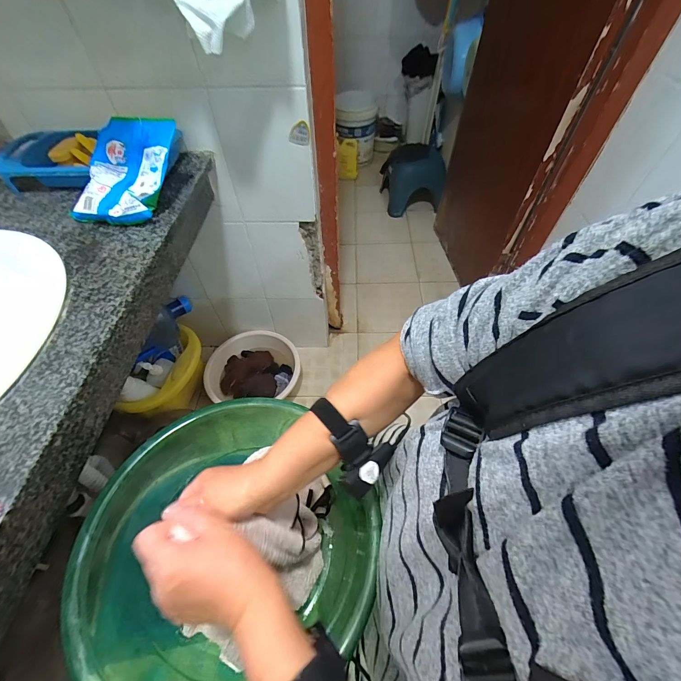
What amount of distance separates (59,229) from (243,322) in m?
0.675

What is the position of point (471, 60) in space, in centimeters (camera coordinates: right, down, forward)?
(49.8, -106.7, 122.1)

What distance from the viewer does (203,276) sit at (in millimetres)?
1058

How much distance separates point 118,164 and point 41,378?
424mm

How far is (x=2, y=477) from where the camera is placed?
31.9 centimetres

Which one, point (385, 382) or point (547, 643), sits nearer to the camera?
point (547, 643)

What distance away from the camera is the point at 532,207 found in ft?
3.238

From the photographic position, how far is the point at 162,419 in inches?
43.69

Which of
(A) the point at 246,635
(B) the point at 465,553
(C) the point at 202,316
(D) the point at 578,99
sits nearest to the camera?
(B) the point at 465,553

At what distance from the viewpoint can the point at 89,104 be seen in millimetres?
679

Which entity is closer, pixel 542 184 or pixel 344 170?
pixel 542 184

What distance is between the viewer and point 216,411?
0.513 m

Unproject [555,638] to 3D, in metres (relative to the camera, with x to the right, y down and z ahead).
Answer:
(0.102, 0.141, 0.154)

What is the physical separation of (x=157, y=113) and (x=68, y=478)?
0.727 meters

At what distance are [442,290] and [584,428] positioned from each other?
4.755 feet

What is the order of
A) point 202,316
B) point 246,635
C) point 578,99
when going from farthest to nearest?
point 202,316, point 578,99, point 246,635

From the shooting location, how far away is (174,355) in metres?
1.120

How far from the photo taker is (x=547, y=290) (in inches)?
8.41

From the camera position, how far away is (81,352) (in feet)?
1.341

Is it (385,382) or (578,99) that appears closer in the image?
(385,382)

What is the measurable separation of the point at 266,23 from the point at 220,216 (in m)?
0.433

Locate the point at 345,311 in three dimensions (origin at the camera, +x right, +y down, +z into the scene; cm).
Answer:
(2.2, -13.6, 150.0)

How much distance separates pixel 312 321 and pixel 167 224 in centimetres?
70.1
